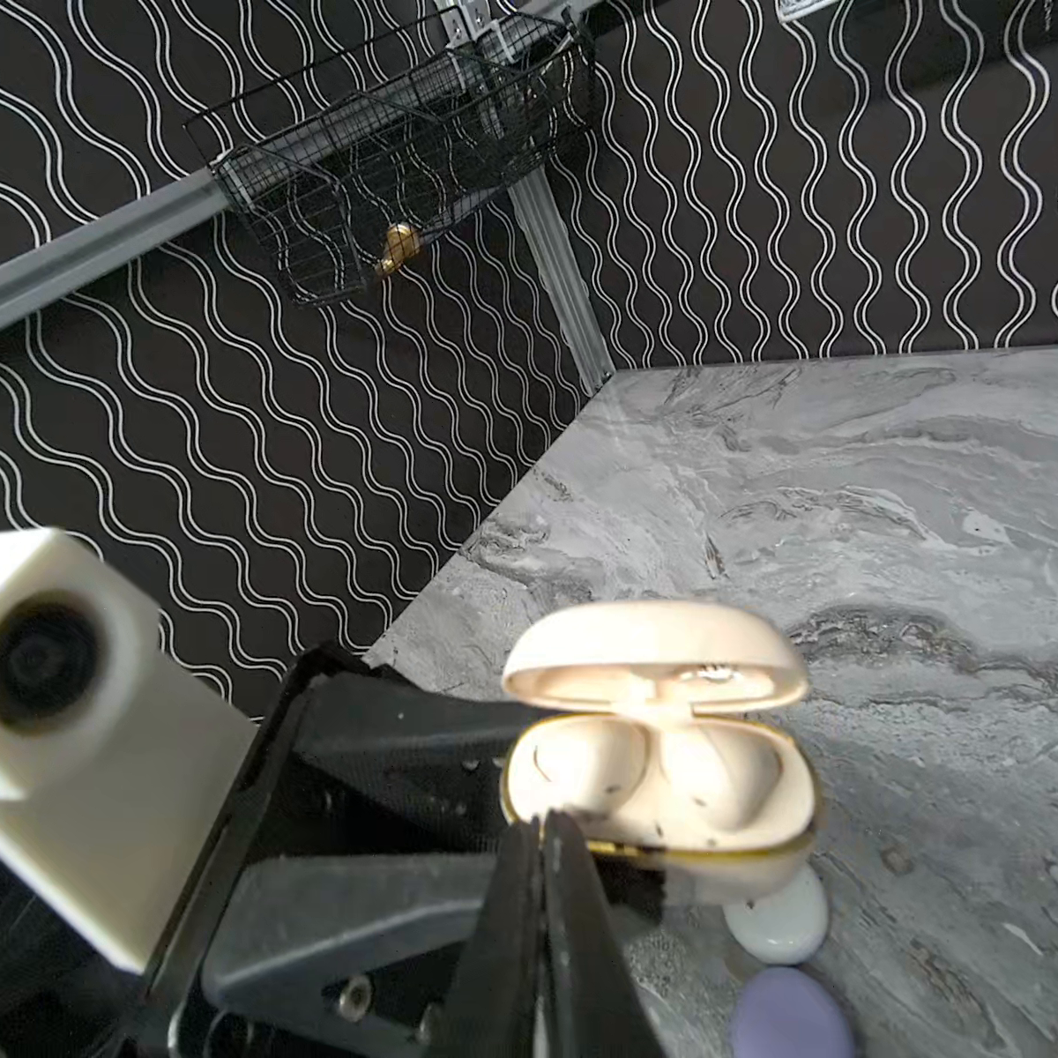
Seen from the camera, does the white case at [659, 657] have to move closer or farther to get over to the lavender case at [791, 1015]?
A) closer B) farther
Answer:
B) farther
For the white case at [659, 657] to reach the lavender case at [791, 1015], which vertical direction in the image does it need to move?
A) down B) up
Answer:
A) down
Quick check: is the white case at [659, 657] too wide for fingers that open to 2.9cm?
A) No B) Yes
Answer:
B) Yes
